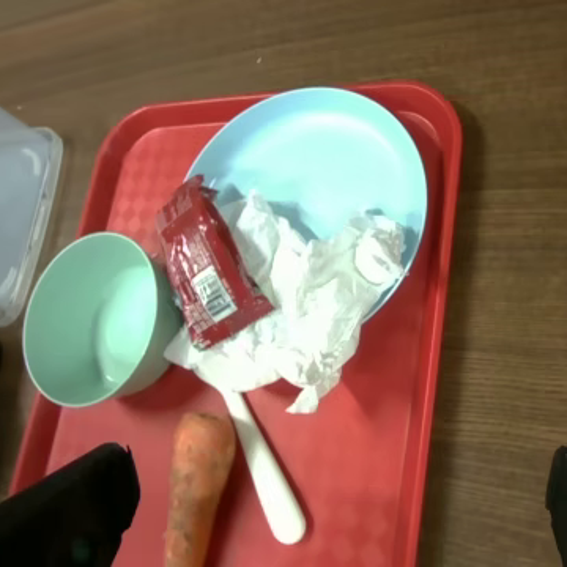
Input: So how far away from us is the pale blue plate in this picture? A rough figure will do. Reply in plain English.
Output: Roughly 361 mm.
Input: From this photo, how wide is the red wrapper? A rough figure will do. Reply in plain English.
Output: I'd say 48 mm.
